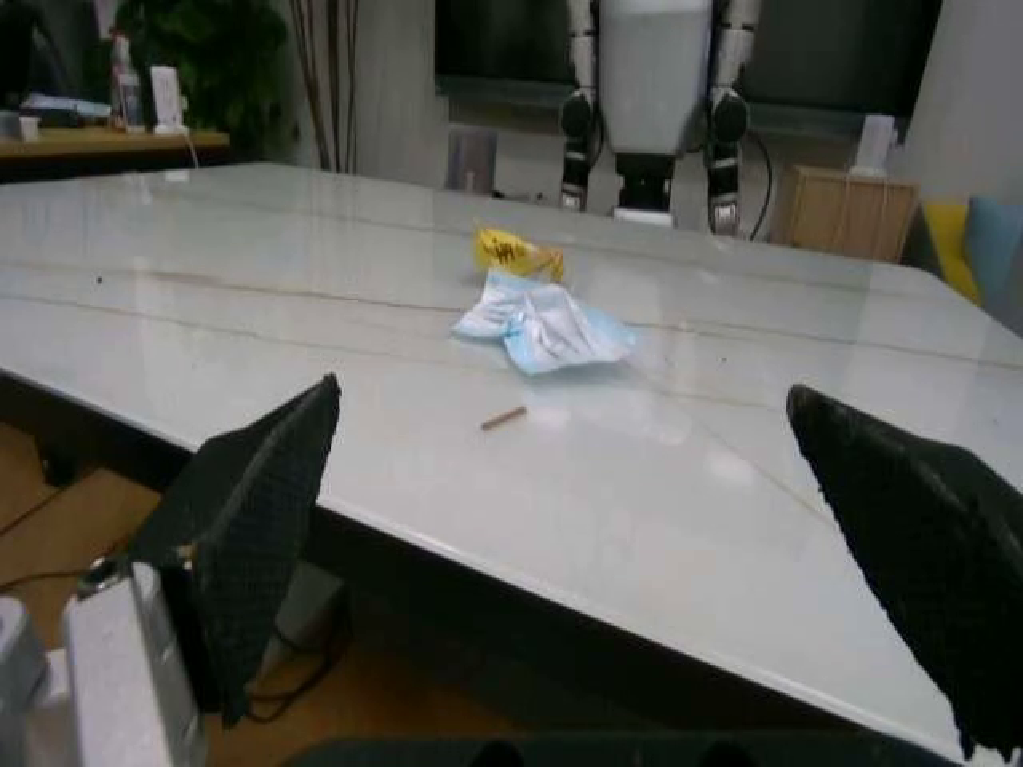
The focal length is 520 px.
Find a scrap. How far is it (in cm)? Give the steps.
Pixel: (512, 250)
Edge pixels: (473, 247), (562, 261)
Apparent size = √((562 − 473)² + (261 − 247)²) = 90 px
True size ≈ 8.7 cm
Depth = focal length × true size / apparent size = 520 × 8.7 / 90 = 50.3 cm
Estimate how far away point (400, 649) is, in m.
1.142
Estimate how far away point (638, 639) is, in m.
0.193
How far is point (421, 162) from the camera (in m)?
2.681
